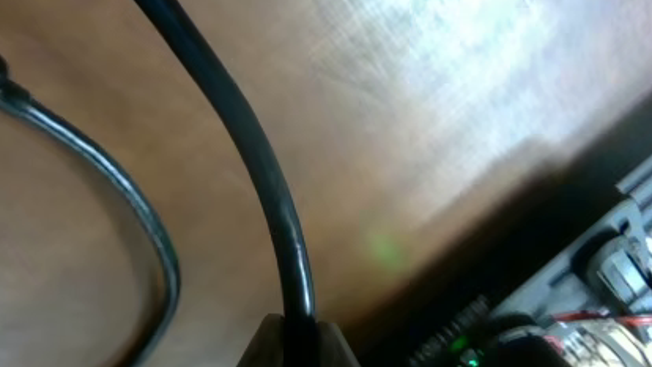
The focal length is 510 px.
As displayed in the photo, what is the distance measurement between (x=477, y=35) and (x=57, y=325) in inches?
7.03

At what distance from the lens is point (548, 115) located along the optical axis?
220 mm

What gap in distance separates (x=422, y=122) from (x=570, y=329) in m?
0.14

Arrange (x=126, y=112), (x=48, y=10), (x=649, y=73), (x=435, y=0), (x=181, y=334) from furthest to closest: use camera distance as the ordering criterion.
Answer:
1. (x=649, y=73)
2. (x=181, y=334)
3. (x=435, y=0)
4. (x=126, y=112)
5. (x=48, y=10)

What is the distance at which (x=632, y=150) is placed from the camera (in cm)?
24.5

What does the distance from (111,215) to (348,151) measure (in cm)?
8.3

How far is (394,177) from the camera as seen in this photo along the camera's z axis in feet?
0.66

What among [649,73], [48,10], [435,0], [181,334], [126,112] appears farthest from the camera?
[649,73]

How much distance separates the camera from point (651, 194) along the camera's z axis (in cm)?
24.9

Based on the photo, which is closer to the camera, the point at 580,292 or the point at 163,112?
the point at 163,112

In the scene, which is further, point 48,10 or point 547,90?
point 547,90

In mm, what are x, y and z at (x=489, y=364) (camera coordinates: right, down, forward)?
(69, 77, 224)

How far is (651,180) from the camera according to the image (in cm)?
24.3

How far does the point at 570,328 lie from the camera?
0.26m

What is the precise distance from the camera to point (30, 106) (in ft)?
0.42

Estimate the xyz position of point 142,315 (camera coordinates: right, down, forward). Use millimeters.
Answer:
(-67, 48, 186)

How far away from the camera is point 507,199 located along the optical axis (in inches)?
9.35

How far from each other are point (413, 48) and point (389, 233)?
8.0 centimetres

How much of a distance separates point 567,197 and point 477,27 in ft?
0.35

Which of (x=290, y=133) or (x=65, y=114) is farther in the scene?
(x=290, y=133)

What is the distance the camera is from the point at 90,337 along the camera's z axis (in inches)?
7.15

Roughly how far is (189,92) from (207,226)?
0.05m

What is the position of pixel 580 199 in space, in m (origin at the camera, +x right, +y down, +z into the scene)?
(0.118, 0.007, 0.242)
